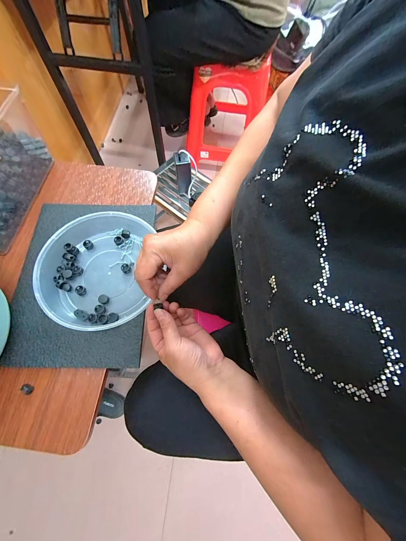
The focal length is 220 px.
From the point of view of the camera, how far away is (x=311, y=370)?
0.14 metres

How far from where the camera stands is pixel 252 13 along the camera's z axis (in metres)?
0.82

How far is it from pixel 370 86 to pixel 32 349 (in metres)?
0.54

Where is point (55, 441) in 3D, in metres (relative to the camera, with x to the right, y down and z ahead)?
(-0.235, 0.274, 0.322)

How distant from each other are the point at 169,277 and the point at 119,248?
0.686ft

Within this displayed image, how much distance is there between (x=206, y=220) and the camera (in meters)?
0.29

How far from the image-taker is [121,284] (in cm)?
41.3

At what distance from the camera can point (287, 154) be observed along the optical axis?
0.18 metres

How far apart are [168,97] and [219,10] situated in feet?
1.05

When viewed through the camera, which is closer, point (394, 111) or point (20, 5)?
point (394, 111)

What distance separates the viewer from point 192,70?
94.2cm

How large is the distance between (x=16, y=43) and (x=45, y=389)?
1343 millimetres

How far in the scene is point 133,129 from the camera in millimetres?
1490

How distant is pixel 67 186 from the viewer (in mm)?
544

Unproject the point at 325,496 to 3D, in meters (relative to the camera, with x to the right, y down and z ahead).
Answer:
(0.112, 0.208, 0.182)

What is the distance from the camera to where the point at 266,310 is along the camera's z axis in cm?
17.6

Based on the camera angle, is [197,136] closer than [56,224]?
No

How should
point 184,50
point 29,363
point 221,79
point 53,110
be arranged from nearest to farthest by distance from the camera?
point 29,363
point 184,50
point 221,79
point 53,110

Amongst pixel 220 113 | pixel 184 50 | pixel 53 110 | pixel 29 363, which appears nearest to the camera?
pixel 29 363

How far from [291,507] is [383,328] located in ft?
0.68

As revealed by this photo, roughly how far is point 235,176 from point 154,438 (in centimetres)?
44.5

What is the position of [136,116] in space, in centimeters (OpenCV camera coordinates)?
(-44.8, -101.7, 154.5)

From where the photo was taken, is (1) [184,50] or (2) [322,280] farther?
(1) [184,50]
